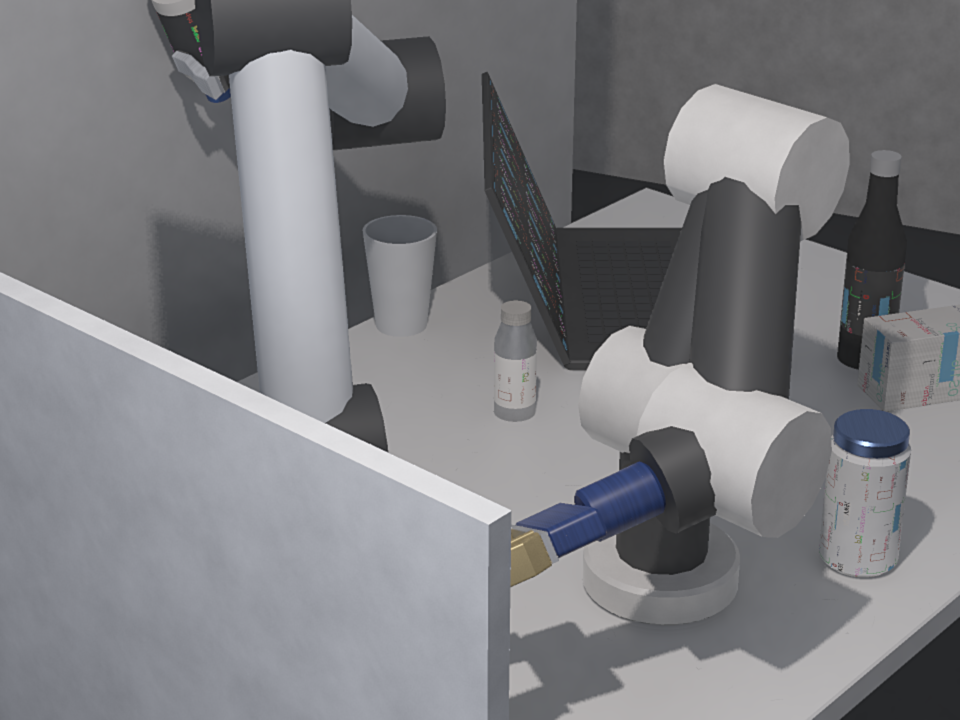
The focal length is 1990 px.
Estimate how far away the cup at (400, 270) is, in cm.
218.7
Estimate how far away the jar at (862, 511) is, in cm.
175.2
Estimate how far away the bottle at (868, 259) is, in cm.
202.4
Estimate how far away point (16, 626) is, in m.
1.556
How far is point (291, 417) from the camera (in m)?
1.240
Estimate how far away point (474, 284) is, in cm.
228.3
